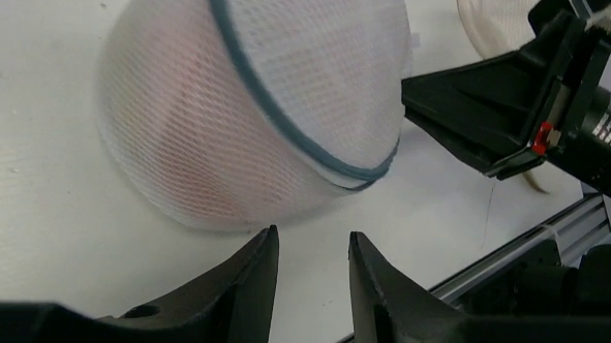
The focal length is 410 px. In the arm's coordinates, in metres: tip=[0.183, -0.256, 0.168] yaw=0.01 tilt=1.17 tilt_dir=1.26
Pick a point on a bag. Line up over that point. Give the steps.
Bag: pixel (260, 86)
Going straight down, the gripper lands at: (183, 249)
Offset right in the picture ≈ -0.018 m, ignoring height (the point only appears right of the landing spot because of the viewpoint)
Offset up in the picture ≈ 0.059 m
Picture right, in the arm's axes = (cos(yaw), sin(yaw)) = (cos(0.01), sin(0.01)) = (1.000, 0.010)
Picture up, in the arm's axes = (-sin(yaw), cos(yaw)) = (-0.010, 1.000)
Move = offset right * picture right + offset up * picture up = -0.018 * (1.000, 0.010) + 0.059 * (-0.010, 1.000) = (-0.019, 0.059) m
Goal = tip + move = (0.183, -0.256) + (-0.019, 0.059) = (0.164, -0.197) m
Distance to move = sqrt((-0.019)^2 + 0.059^2) = 0.062 m
Lined up to begin with (within 0.02 m)? 0.062 >= 0.02, so no
